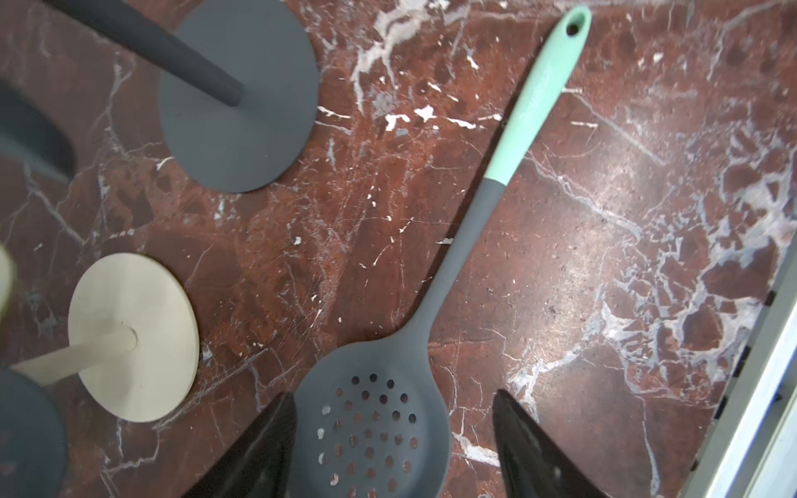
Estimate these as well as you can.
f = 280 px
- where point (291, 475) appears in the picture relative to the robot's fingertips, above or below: Below.
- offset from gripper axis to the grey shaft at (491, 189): Right by 0.058 m and up by 0.040 m.
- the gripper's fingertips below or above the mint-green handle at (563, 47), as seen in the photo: Below.
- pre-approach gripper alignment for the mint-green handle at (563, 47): Right by 0.098 m and up by 0.112 m.
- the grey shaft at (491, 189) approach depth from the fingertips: 0.107 m.
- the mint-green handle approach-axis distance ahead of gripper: 0.134 m.
